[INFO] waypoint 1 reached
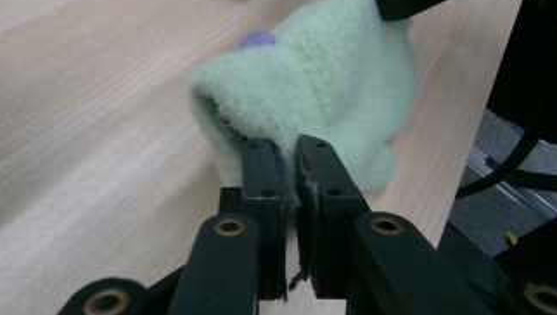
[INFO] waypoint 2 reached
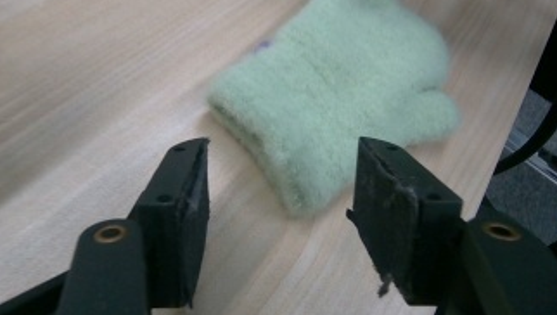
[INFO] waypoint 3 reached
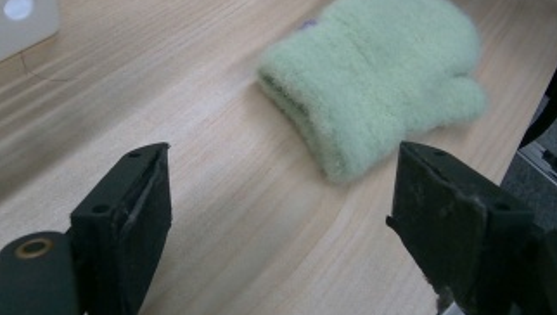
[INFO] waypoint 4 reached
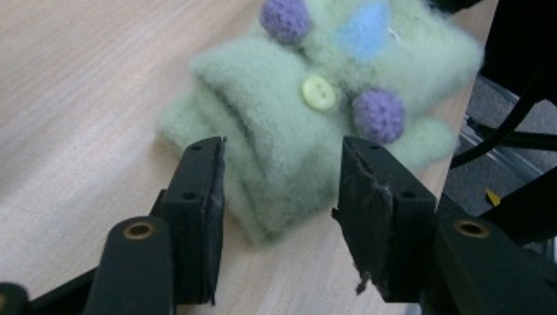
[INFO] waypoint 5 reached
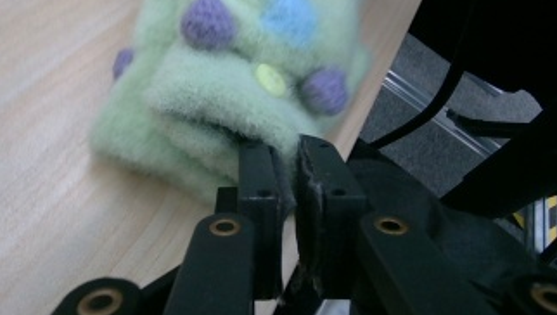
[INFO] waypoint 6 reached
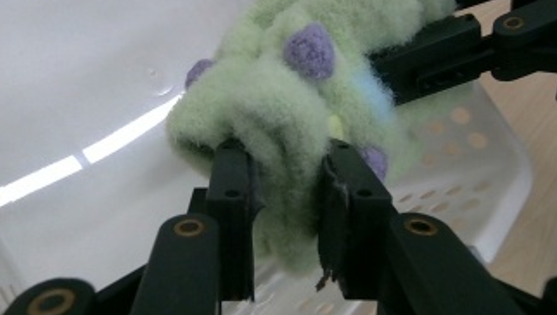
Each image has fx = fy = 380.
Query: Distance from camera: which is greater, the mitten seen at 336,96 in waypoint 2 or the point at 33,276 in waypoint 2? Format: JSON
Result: {"answer": "mitten seen at 336,96 in waypoint 2"}
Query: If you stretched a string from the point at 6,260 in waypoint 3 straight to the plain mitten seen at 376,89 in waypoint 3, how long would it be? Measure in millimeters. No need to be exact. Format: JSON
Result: {"answer_mm": 129}
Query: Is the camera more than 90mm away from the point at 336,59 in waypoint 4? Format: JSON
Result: {"answer": true}
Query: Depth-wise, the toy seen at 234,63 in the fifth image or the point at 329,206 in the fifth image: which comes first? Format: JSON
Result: {"answer": "point at 329,206 in the fifth image"}
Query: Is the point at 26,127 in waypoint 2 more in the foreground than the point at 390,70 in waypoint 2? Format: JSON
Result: {"answer": true}
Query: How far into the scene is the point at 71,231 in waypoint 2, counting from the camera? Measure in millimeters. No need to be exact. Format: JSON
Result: {"answer_mm": 110}
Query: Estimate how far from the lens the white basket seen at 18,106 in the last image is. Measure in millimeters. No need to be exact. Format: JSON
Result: {"answer_mm": 160}
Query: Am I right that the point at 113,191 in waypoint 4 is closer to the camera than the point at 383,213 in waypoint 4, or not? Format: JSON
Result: {"answer": false}
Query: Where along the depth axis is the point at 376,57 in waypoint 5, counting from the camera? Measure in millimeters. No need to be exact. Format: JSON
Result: {"answer_mm": 204}
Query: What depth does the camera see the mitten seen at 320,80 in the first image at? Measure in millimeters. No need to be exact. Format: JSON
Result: {"answer_mm": 111}
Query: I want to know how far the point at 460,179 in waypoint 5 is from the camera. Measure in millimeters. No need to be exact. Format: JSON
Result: {"answer_mm": 1105}
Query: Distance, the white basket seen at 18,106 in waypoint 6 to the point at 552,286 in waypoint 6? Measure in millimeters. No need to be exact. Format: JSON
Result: {"answer_mm": 191}
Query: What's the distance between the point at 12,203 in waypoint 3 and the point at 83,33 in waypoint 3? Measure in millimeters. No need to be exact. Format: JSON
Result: {"answer_mm": 68}
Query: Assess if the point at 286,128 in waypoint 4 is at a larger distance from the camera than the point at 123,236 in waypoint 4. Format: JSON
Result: {"answer": true}
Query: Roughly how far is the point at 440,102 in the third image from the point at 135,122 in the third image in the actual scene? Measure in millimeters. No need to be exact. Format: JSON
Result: {"answer_mm": 122}
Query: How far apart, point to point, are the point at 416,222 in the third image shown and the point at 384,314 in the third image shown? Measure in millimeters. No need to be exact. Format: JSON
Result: {"answer_mm": 59}
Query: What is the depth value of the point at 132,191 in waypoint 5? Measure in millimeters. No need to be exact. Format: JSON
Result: {"answer_mm": 121}
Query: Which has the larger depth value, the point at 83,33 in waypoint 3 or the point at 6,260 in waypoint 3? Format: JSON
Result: {"answer": "point at 83,33 in waypoint 3"}
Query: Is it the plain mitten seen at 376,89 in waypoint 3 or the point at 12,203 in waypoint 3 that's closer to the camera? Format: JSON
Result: {"answer": "point at 12,203 in waypoint 3"}
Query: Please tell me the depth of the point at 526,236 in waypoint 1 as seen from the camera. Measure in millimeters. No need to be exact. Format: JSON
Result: {"answer_mm": 438}
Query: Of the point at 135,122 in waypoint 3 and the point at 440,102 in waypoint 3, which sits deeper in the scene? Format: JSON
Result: {"answer": "point at 440,102 in waypoint 3"}
